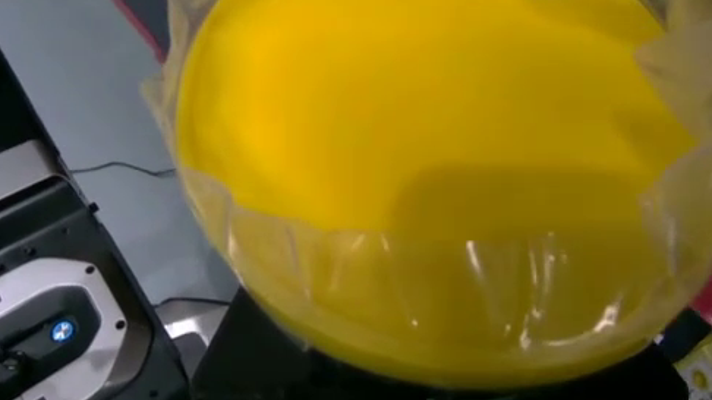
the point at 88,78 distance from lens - 1.5 meters
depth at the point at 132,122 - 1.4 meters
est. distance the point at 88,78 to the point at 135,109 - 0.2 meters
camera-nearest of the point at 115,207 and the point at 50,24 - The point at 115,207
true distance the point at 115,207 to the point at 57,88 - 0.5 meters
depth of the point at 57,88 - 1.5 meters
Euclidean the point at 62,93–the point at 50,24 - 0.3 meters
